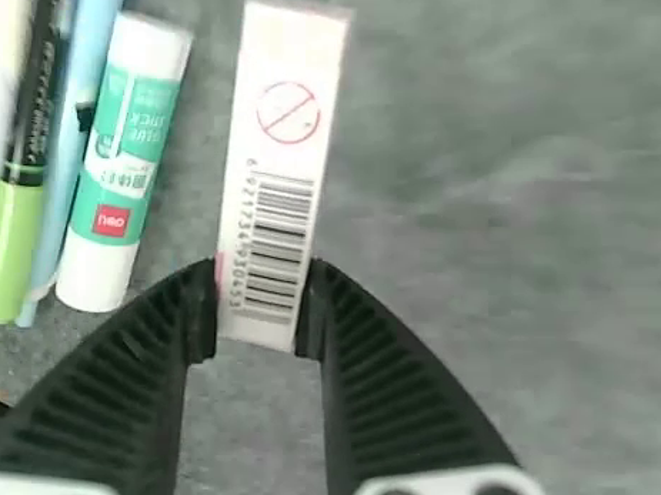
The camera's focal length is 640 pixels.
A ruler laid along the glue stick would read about 86 mm.
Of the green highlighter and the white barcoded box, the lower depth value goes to the white barcoded box.
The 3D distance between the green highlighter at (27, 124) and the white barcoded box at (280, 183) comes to 89 mm.
